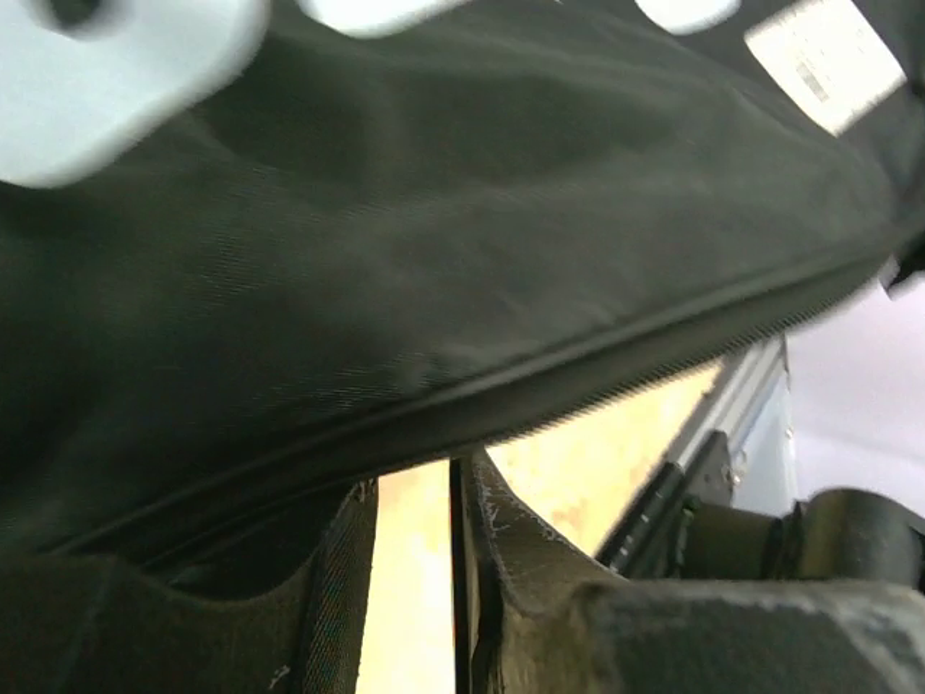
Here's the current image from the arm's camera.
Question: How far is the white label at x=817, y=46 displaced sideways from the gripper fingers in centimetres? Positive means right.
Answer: +11.8

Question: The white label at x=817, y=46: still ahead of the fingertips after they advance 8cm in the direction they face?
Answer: yes

